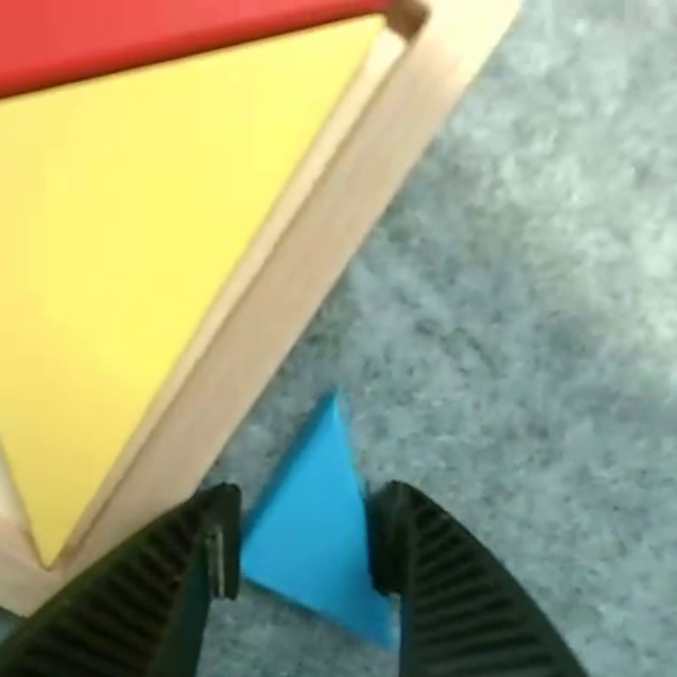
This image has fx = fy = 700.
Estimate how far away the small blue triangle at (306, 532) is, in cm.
11.7
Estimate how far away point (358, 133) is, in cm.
9.9
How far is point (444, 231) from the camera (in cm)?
11.2
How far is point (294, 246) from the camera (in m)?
0.103
